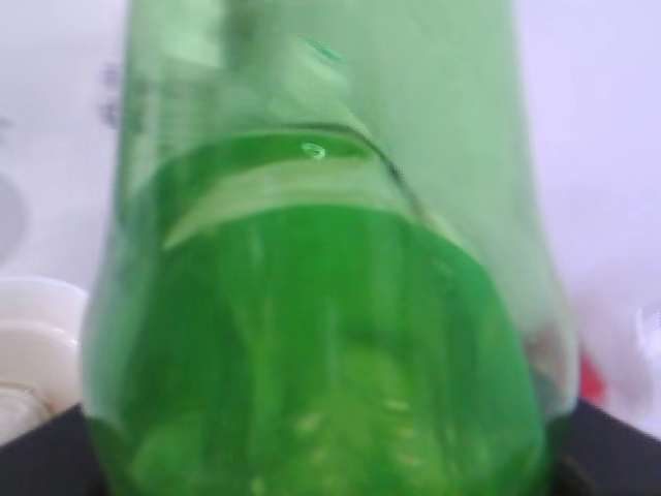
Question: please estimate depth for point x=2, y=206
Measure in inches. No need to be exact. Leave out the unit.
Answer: 13

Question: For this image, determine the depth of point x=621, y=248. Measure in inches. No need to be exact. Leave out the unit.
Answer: 15

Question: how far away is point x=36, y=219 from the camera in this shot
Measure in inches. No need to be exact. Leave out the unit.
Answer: 14

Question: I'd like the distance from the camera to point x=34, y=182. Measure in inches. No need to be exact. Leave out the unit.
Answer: 14

